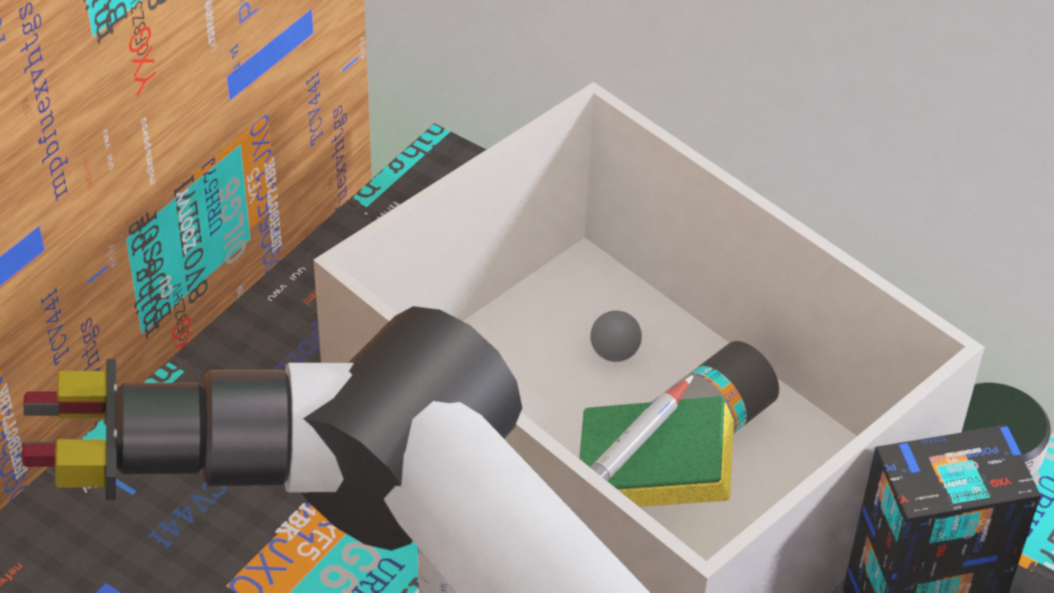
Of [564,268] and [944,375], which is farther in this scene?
[564,268]

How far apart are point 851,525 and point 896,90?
1692 millimetres

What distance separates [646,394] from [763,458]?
0.367 ft

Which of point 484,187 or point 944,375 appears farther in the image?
point 484,187

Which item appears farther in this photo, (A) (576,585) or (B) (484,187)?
(B) (484,187)

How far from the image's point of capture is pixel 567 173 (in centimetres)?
173.9

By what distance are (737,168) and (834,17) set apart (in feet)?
1.273

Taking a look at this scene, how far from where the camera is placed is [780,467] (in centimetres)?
164.8

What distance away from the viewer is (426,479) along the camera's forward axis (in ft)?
3.891

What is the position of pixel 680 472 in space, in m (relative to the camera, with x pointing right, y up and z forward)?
(0.112, -0.128, 1.516)

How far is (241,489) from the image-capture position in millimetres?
1623

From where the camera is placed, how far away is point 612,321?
1.694 m

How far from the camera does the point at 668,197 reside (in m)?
1.696

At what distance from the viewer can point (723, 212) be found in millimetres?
1650

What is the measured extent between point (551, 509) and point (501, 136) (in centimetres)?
190.0

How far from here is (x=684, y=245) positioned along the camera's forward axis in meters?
1.713

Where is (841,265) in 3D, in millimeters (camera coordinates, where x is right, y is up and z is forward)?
(239, 23, 1574)
